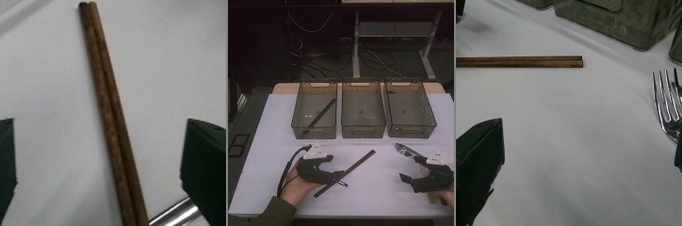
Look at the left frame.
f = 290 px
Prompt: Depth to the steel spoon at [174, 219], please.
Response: I'd say 14.0cm.

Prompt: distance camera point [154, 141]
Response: Point [154, 141] sits about 16.5cm away.

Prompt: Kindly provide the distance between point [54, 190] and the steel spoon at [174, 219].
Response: Close to 5.8cm.

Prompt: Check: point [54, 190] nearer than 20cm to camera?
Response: Yes.

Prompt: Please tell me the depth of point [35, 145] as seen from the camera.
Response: Roughly 14.6cm.

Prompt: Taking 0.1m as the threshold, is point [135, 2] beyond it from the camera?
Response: Yes.

